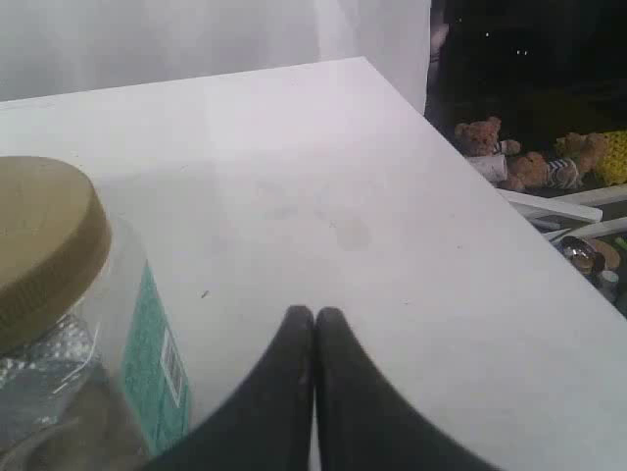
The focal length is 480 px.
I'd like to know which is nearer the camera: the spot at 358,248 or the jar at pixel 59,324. The jar at pixel 59,324
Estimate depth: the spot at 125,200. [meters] 0.45 m
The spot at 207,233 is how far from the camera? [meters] 0.40 m
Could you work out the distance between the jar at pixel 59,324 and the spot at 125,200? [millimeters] 308 mm
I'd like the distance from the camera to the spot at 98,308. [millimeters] 179 mm
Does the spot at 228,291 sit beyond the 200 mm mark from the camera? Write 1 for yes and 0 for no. 1
